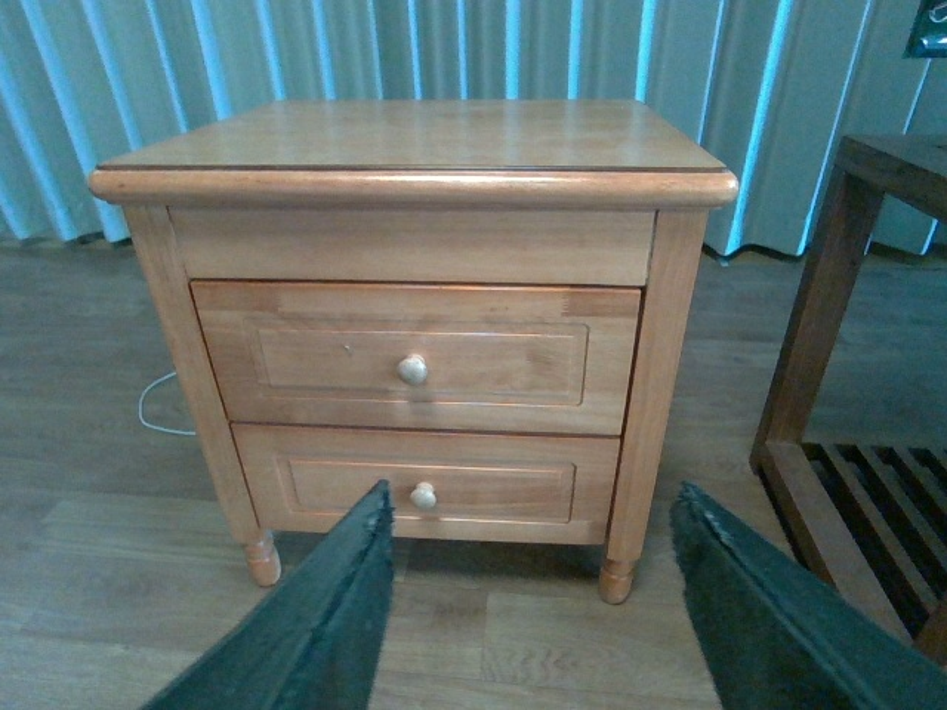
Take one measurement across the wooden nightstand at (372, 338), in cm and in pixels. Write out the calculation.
Physical span: about 43.6 cm
Endpoints: (164, 328), (679, 354)
Apparent span = sqrt((679 - 164)^2 + (354 - 328)^2) = 516 px
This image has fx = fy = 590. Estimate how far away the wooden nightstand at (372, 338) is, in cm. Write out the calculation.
Distance from the camera = focal length * physical span / apparent span = 590 * 43.6 / 516 = 49.9 cm
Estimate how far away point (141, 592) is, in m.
0.702
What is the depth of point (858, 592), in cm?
61.3
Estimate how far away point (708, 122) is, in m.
1.483
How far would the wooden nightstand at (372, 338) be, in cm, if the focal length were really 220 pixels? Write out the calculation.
Distance from the camera = focal length * physical span / apparent span = 220 * 43.6 / 516 = 18.6 cm
